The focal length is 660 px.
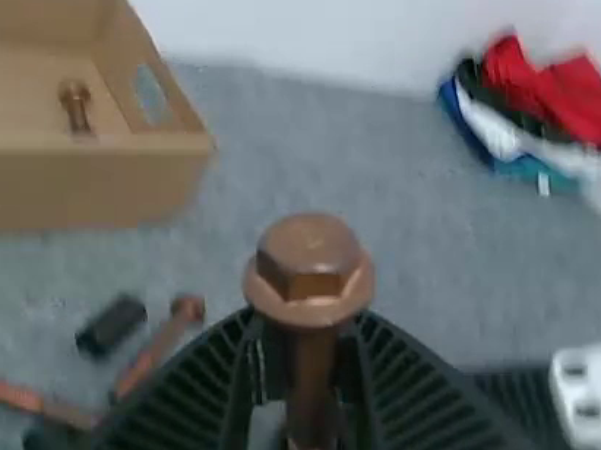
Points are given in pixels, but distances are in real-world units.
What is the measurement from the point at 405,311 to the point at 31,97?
0.958ft

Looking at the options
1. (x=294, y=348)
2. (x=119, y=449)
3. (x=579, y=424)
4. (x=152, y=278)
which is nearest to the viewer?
(x=119, y=449)

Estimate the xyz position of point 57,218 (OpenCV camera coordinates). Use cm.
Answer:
(-13.2, -0.4, 37.2)

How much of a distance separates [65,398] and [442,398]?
26.1 centimetres

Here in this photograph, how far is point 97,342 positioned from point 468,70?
0.53 m

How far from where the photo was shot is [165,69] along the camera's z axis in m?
0.43

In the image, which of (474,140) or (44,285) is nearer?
(44,285)

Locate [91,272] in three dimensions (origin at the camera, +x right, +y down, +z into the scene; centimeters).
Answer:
(-11.4, 2.6, 37.2)

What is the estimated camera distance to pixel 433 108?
0.74m

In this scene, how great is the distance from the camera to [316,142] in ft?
1.88

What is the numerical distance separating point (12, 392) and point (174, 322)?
0.280ft

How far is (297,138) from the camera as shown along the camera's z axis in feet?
1.86

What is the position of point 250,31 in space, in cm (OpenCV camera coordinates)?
(-4.4, -17.3, 58.8)

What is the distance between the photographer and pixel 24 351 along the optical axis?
323mm

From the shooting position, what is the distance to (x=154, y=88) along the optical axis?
453 millimetres

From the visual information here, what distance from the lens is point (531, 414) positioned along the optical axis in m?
0.15

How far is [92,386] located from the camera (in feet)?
1.07

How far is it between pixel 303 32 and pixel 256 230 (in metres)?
0.24

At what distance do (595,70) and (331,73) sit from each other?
31.3 centimetres

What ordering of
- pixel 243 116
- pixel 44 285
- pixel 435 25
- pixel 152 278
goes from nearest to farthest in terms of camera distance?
pixel 44 285, pixel 152 278, pixel 243 116, pixel 435 25

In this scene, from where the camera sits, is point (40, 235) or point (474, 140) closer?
point (40, 235)

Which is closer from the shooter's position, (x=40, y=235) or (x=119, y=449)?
(x=119, y=449)

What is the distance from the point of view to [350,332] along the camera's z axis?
4.56 inches
